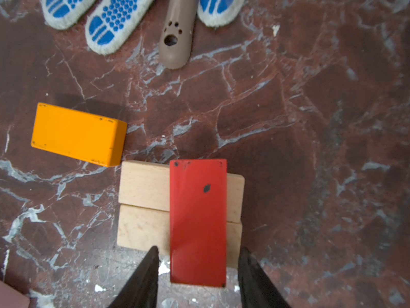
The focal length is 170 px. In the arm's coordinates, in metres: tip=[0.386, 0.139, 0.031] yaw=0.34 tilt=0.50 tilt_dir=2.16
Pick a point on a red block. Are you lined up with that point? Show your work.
Red block: pixel (198, 213)
Where the gripper would land: (194, 254)
Gap right in the picture ≈ 0.003 m
Gap up in the picture ≈ 0.022 m
Picture right, in the arm's axes = (cos(yaw), sin(yaw)) = (cos(0.34), sin(0.34)) = (0.943, 0.333)
Picture up, in the arm's axes = (-sin(yaw), cos(yaw)) = (-0.333, 0.943)
Move = gap right * picture right + gap up * picture up = 0.003 * (0.943, 0.333) + 0.022 * (-0.333, 0.943) = (-0.004, 0.022) m
Goal = tip + move = (0.386, 0.139) + (-0.004, 0.022) = (0.382, 0.161) m
Length of the move = sqrt((-0.004)^2 + 0.022^2) = 0.022 m
Lined up (within 0.02 m)? 0.022 >= 0.02, so no
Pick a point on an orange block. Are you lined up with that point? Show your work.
Orange block: pixel (76, 135)
Where the gripper would land: (194, 254)
Gap right in the picture ≈ -0.077 m
Gap up in the picture ≈ 0.063 m
Picture right, in the arm's axes = (cos(yaw), sin(yaw)) = (cos(0.34), sin(0.34)) = (0.943, 0.333)
Picture up, in the arm's axes = (-sin(yaw), cos(yaw)) = (-0.333, 0.943)
Move = gap right * picture right + gap up * picture up = -0.077 * (0.943, 0.333) + 0.063 * (-0.333, 0.943) = (-0.094, 0.034) m
Goal = tip + move = (0.386, 0.139) + (-0.094, 0.034) = (0.292, 0.173) m
Length of the move = sqrt((-0.094)^2 + 0.034^2) = 0.100 m
Lined up (within 0.02 m)? 0.100 >= 0.02, so no
